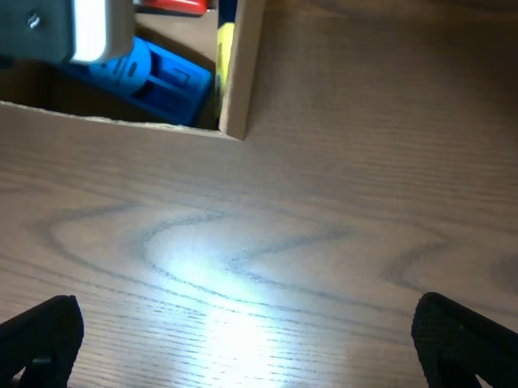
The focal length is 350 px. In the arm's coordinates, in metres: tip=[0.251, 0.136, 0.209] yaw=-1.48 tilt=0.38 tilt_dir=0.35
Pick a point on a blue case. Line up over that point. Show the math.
Blue case: pixel (151, 77)
Spot straight below the gripper: (271, 216)
Gap right in the image ≈ -0.099 m
Gap up in the image ≈ 0.118 m
Image right, in the arm's axes = (cos(yaw), sin(yaw)) = (cos(-1.48), sin(-1.48)) = (0.091, -0.996)
Image up, in the arm's axes = (-sin(yaw), cos(yaw)) = (0.996, 0.091)
Move = gap right · image right + gap up · image up = -0.099 · (0.091, -0.996) + 0.118 · (0.996, 0.091) = (0.109, 0.109) m
Goal = tip + move = (0.251, 0.136) + (0.109, 0.109) = (0.360, 0.245) m
Length of the move = √(0.109² + 0.109²) = 0.154 m
Already lined up (within 0.02 m)? 0.154 ≥ 0.02, so no
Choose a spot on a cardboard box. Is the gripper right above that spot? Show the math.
Cardboard box: pixel (30, 86)
Spot straight below the gripper: (271, 216)
Gap right in the image ≈ -0.208 m
Gap up in the image ≈ 0.113 m
Image right, in the arm's axes = (cos(yaw), sin(yaw)) = (cos(-1.48), sin(-1.48)) = (0.091, -0.996)
Image up, in the arm's axes = (-sin(yaw), cos(yaw)) = (0.996, 0.091)
Move = gap right · image right + gap up · image up = -0.208 · (0.091, -0.996) + 0.113 · (0.996, 0.091) = (0.094, 0.217) m
Goal = tip + move = (0.251, 0.136) + (0.094, 0.217) = (0.345, 0.353) m
Length of the move = √(0.094² + 0.217²) = 0.236 m
Lined up (within 0.02 m)? 0.236 ≥ 0.02, so no
